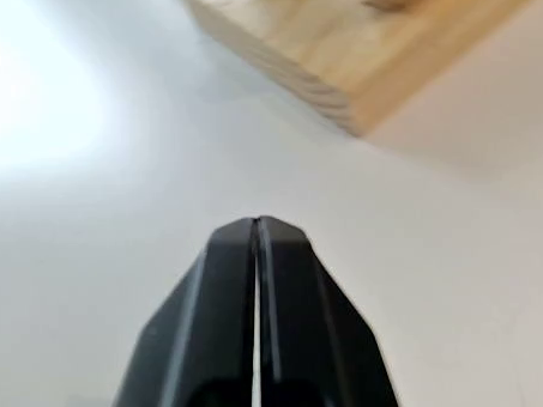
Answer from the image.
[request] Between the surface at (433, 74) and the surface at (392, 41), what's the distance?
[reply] approx. 2.5 centimetres
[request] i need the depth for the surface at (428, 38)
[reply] approx. 14.6 centimetres
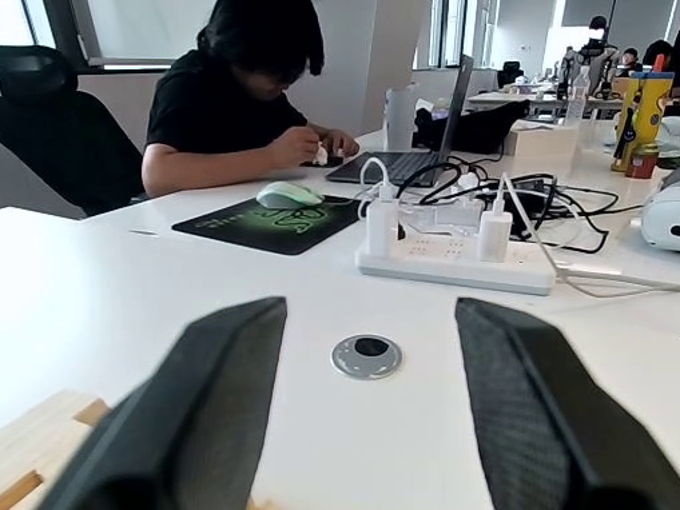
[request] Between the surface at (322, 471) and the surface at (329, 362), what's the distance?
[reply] approx. 10.4 centimetres
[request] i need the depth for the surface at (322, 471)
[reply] approx. 22.5 centimetres
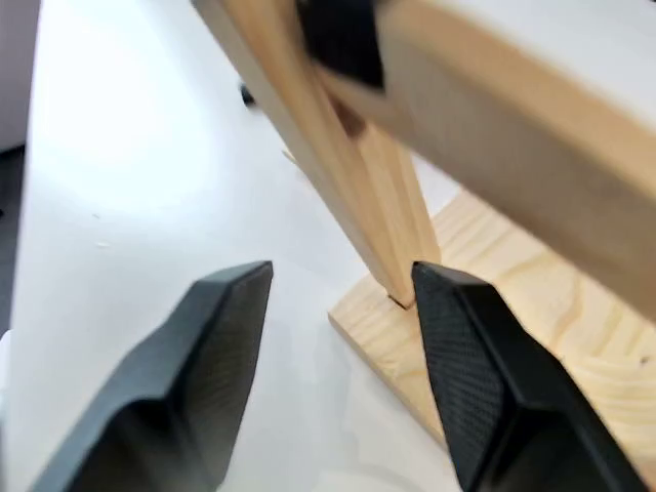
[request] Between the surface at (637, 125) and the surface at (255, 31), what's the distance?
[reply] approx. 7.4 centimetres
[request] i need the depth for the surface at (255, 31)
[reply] approx. 6.8 centimetres
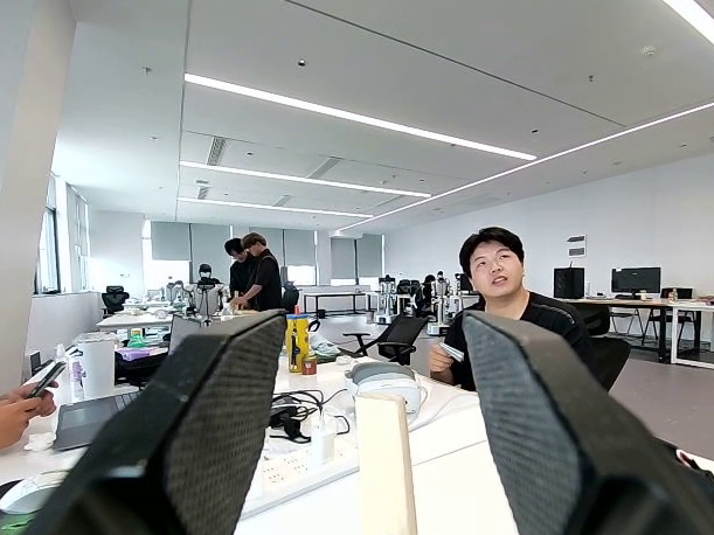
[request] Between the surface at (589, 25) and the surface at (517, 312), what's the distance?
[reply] approx. 240.7 centimetres
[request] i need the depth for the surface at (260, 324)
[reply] approx. 8.2 centimetres
